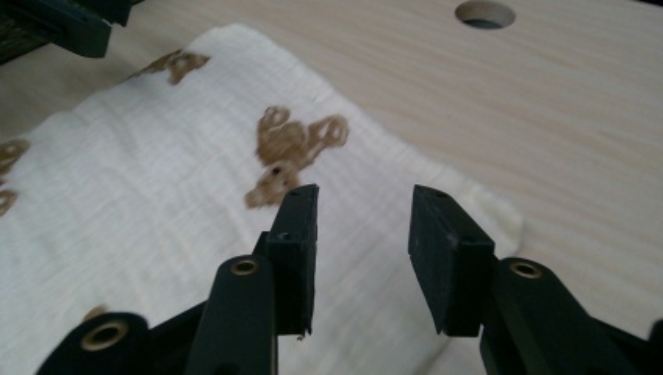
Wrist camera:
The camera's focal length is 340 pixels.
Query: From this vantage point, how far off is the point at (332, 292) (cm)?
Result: It's about 16.1 cm away.
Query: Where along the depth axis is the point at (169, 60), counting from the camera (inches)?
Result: Roughly 11.0 in.
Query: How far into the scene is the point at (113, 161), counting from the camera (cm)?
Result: The camera is 22.0 cm from the point at (113, 161).
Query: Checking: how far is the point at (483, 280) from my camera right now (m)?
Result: 0.071 m, roughly.
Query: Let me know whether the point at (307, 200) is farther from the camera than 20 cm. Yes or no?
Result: No
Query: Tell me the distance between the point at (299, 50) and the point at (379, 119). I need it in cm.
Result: I get 10.2 cm.
